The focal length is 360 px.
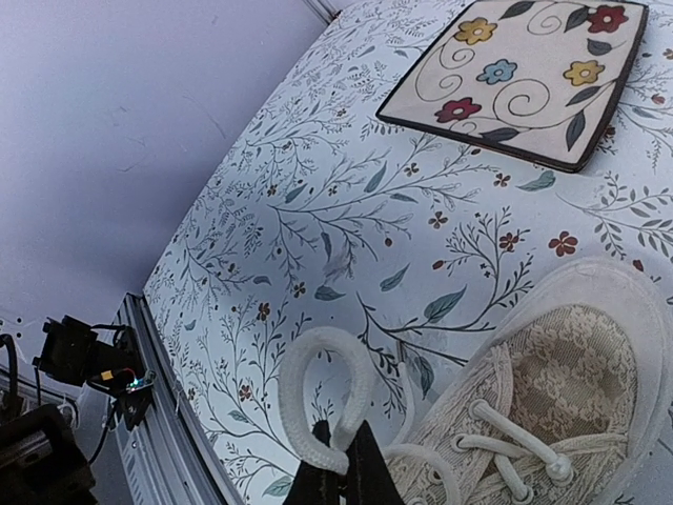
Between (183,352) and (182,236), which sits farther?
(182,236)

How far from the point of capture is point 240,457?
10.10 inches

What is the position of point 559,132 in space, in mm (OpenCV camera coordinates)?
(149, -80, 201)

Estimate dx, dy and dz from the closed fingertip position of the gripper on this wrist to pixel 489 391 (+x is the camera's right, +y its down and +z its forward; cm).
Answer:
(6.0, 0.5, 3.5)

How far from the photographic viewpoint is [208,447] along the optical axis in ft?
0.937

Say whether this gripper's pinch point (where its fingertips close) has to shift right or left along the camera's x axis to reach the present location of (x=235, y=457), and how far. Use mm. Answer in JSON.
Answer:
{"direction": "left", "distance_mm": 88}

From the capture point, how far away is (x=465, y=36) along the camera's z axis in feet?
1.033

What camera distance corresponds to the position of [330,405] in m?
0.232

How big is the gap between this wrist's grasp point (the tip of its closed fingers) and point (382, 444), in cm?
12.3

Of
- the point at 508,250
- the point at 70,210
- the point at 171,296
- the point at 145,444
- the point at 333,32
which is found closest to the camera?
the point at 508,250

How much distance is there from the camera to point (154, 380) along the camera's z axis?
398 millimetres

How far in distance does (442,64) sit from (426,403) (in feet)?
0.998

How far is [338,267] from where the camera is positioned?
292 millimetres

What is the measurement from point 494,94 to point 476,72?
4.3 cm

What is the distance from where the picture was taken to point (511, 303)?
7.43 inches

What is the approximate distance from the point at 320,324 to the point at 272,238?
0.134 m

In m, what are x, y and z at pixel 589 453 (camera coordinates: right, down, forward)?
(0.091, 0.074, 0.094)

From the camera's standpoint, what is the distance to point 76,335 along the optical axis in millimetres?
370

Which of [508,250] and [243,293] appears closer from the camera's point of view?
[508,250]

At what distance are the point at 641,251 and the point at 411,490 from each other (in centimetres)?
16.9

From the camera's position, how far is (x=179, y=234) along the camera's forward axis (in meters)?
0.568

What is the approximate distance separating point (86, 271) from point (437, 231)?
25.14 inches

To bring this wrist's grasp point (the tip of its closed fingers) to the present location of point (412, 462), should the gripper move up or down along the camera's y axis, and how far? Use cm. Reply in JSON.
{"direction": "down", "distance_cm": 3.3}

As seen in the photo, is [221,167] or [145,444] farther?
[221,167]

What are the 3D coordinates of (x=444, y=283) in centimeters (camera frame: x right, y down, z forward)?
(6.8, 2.1, 22.4)

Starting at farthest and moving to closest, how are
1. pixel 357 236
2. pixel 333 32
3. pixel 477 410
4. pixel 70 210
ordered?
pixel 333 32 > pixel 70 210 > pixel 357 236 > pixel 477 410

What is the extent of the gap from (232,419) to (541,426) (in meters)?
0.251
